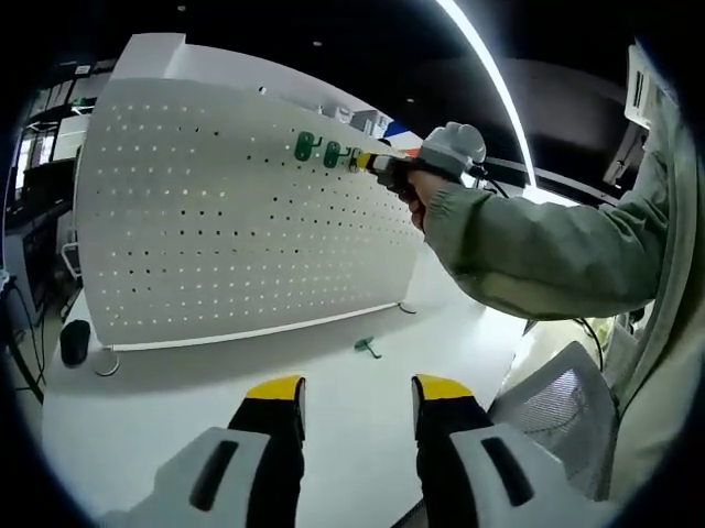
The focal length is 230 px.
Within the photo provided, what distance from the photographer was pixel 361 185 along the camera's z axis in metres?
0.396

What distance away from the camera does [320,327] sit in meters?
0.450

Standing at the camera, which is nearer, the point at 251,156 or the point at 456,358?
the point at 251,156

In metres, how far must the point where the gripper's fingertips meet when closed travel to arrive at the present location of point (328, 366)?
0.251

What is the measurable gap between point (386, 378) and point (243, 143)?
405mm

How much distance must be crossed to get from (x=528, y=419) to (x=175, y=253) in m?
0.552

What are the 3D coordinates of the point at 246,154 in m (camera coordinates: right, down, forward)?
(-0.141, -0.146, 0.248)

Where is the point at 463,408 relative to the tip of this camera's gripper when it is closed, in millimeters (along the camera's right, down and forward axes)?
(44, 4, -52)

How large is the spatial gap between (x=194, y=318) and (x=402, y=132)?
4553mm

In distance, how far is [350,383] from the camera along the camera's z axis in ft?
1.064

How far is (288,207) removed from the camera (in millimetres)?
323

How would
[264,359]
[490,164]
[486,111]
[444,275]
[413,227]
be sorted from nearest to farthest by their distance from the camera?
[264,359]
[413,227]
[444,275]
[486,111]
[490,164]

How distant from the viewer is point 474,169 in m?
0.248

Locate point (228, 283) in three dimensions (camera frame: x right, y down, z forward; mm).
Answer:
(-186, 21, 302)

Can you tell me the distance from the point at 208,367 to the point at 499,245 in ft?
1.265

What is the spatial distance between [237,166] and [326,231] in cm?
18.5

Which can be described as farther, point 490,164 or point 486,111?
point 490,164

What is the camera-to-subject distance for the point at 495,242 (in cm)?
18.6

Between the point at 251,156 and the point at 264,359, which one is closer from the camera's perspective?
the point at 251,156

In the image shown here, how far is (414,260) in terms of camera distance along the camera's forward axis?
61.4cm

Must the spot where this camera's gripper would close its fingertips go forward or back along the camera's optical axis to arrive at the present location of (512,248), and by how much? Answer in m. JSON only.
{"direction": "forward", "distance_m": 0.049}

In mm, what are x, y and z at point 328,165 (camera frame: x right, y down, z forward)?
(-43, -161, 336)

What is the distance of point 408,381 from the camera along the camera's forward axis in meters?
0.353

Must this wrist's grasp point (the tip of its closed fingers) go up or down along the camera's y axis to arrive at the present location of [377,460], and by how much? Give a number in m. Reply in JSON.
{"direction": "down", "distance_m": 0.171}

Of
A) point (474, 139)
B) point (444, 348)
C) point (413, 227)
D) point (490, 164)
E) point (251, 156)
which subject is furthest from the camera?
point (490, 164)

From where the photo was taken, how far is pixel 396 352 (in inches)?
16.76

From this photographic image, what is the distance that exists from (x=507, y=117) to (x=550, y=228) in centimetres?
370.7
